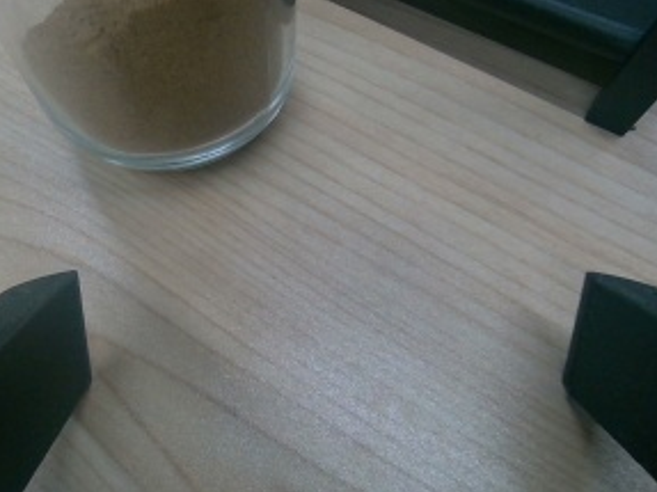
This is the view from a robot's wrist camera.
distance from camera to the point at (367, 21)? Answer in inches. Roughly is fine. 5
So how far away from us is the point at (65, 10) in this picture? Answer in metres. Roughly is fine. 0.07
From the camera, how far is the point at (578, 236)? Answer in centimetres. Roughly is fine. 11
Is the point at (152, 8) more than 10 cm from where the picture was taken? no
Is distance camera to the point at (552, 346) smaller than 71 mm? no
